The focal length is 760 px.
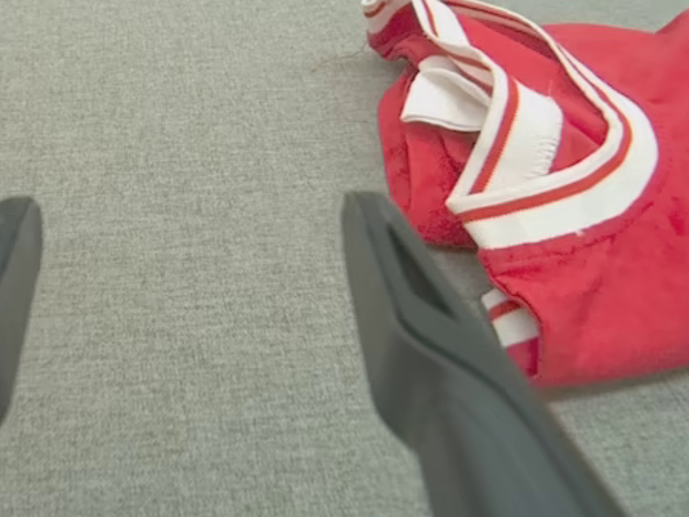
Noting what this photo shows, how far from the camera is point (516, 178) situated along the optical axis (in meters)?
0.236

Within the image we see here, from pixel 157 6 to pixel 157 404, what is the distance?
229 millimetres

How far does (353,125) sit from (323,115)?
1.2 cm

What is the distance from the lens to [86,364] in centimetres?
20.5

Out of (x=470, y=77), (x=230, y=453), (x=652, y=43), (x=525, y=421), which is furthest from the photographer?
(x=652, y=43)

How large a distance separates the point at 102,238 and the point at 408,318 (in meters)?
0.170

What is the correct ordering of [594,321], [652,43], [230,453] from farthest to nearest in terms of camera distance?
1. [652,43]
2. [594,321]
3. [230,453]

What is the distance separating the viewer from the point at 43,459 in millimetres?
186

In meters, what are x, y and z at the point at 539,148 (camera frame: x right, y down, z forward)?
(0.056, -0.033, 0.238)

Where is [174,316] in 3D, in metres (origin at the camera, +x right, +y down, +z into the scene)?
(-0.049, 0.018, 0.221)

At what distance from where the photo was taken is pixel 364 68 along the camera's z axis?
33.0cm

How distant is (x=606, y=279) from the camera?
8.98 inches

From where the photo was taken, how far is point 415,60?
298mm

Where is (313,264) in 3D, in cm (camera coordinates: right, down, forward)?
(-1.0, 0.2, 24.3)

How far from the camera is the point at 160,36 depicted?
333 mm

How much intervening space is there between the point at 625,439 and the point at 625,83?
141mm

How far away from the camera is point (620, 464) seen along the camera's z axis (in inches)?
8.57

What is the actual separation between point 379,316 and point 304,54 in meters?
0.262

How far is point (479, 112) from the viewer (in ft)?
0.867

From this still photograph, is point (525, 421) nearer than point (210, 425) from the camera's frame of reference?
Yes

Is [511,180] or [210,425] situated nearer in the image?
[210,425]

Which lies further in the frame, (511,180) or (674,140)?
(674,140)

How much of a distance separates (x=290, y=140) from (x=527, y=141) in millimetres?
87
